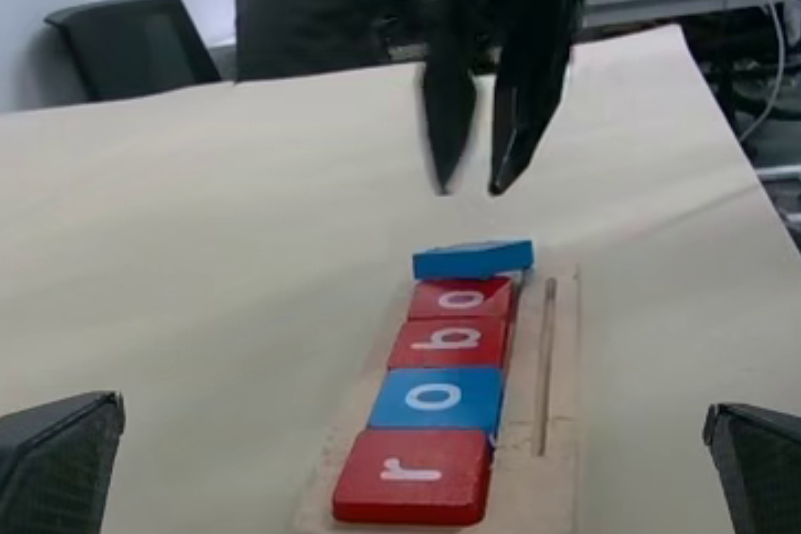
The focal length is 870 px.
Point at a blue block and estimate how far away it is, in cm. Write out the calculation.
Location: (475, 257)
Opposite edges: (413, 262), (532, 259)
Span in the image = sqrt((532 - 413)**2 + (262 - 259)**2) = 119 px
Actual span ~ 4.0 cm
Depth = focal length * actual span / span in the image = 870 * 4.0 / 119 = 29.2 cm
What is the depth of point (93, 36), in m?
0.998
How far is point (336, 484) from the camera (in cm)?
20.3
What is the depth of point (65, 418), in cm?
8.5
